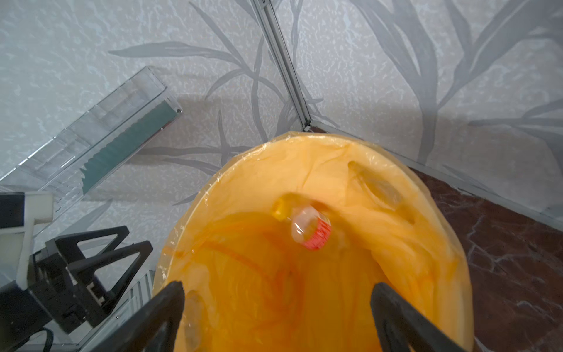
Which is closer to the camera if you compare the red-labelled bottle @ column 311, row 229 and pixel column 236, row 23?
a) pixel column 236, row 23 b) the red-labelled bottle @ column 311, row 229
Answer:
b) the red-labelled bottle @ column 311, row 229
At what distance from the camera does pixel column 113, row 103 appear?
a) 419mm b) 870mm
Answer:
a) 419mm
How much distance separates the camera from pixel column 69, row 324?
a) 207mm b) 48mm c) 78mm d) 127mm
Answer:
a) 207mm
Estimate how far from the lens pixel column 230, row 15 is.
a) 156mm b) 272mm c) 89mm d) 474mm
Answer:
d) 474mm
